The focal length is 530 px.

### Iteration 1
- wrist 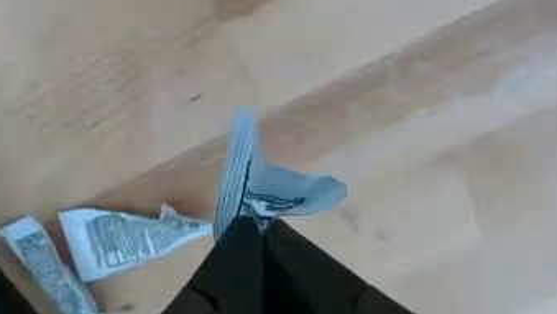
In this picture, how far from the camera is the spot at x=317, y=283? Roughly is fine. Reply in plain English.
The camera is 77 millimetres from the spot at x=317, y=283.

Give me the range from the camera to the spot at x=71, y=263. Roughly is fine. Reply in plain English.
I'd say 205 millimetres.

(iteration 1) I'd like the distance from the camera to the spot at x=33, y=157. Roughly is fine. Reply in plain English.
Depth: 185 millimetres.


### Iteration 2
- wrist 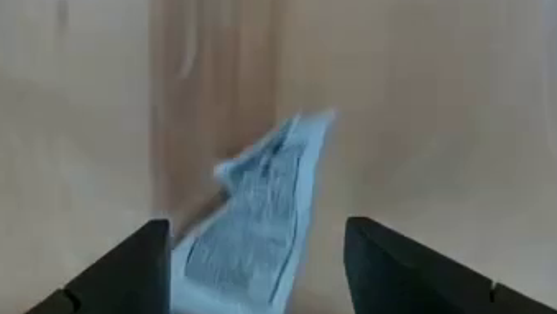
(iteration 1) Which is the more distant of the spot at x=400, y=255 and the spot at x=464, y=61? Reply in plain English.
The more distant is the spot at x=400, y=255.


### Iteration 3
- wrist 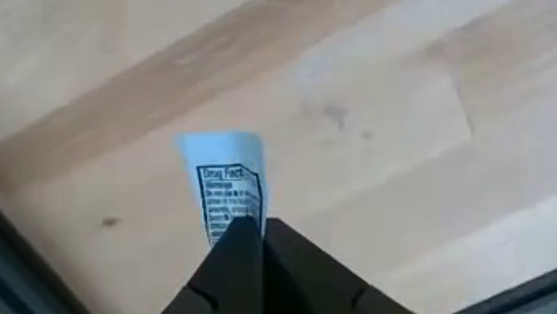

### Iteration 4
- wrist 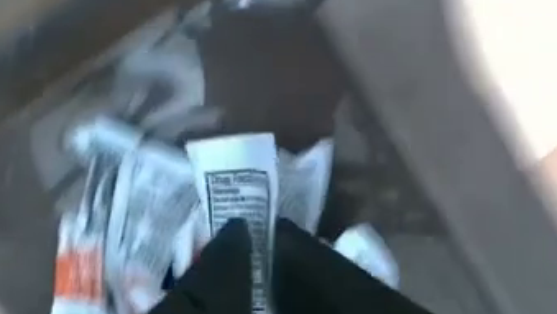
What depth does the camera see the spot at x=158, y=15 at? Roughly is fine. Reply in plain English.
Close to 133 millimetres.


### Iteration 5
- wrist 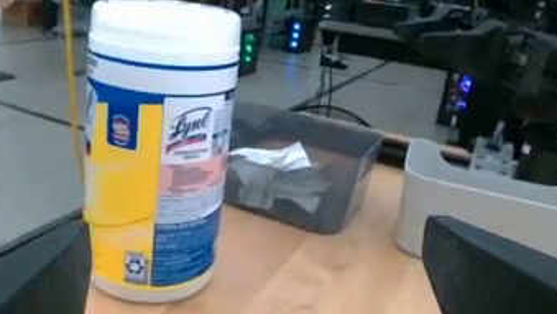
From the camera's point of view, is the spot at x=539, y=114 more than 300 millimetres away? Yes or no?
Yes.

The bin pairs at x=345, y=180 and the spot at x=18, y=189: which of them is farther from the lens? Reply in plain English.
The spot at x=18, y=189, it's more distant.

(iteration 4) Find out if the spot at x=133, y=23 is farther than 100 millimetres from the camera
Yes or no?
Yes.

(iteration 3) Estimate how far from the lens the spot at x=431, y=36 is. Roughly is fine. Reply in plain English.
201 millimetres.

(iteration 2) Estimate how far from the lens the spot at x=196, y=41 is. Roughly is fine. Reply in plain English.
98 millimetres, roughly.

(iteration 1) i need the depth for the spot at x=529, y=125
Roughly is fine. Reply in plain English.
Approximately 209 millimetres.

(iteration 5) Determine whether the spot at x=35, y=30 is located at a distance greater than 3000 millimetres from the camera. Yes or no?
Yes.

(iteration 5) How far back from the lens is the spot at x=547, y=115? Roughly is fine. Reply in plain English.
It's roughly 556 millimetres from the lens.

